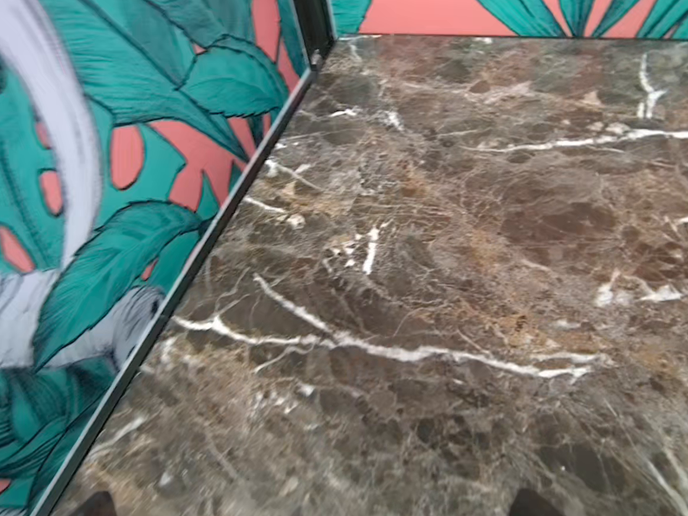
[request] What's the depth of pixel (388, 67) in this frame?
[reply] 421 mm
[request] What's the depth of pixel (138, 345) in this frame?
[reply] 345 mm
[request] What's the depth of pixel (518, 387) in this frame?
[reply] 237 mm
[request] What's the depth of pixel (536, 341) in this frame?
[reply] 249 mm
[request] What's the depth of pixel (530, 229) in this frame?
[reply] 291 mm
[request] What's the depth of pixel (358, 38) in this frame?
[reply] 458 mm
